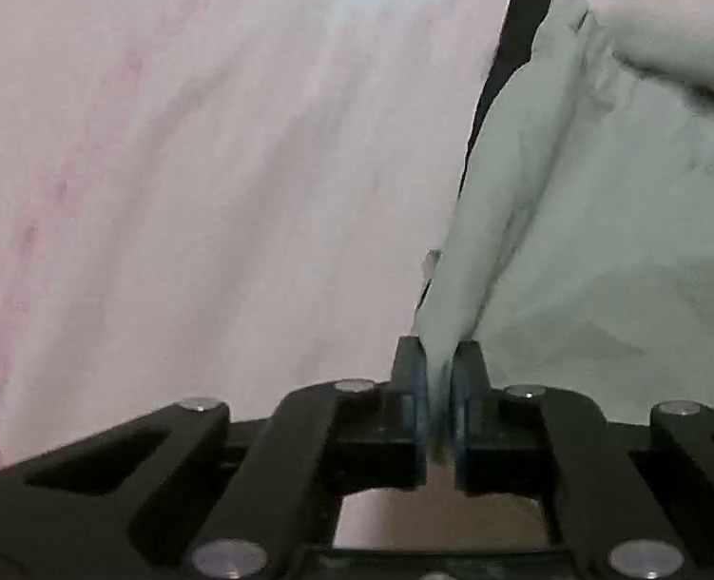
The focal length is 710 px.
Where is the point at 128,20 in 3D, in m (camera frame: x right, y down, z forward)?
(-0.156, -0.173, 0.440)

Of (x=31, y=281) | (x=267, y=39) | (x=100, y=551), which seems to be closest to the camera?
(x=100, y=551)

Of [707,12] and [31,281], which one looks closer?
[31,281]

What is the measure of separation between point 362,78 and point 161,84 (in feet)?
0.385

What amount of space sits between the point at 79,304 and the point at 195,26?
22.9 centimetres

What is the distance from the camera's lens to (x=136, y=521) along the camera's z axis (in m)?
0.072

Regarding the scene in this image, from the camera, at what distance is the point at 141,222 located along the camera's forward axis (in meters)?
0.321

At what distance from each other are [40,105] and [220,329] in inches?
7.74

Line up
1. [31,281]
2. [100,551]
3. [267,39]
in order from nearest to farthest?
[100,551] < [31,281] < [267,39]

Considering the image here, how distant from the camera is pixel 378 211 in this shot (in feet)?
1.086

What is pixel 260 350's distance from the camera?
27.9 centimetres

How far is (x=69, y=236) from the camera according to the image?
31.4cm

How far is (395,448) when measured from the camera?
99mm

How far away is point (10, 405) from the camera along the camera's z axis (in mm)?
256

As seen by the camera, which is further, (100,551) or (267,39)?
(267,39)

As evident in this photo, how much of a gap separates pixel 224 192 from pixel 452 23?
0.210 metres

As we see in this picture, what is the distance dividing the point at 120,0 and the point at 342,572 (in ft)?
1.585

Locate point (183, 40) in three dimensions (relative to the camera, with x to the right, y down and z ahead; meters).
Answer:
(-0.112, -0.152, 0.425)

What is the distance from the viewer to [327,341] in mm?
284

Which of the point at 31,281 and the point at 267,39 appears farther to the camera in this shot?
the point at 267,39

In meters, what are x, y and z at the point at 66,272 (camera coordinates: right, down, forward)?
(-0.128, -0.005, 0.299)

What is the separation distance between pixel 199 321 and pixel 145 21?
255mm

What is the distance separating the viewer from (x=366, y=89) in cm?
39.4
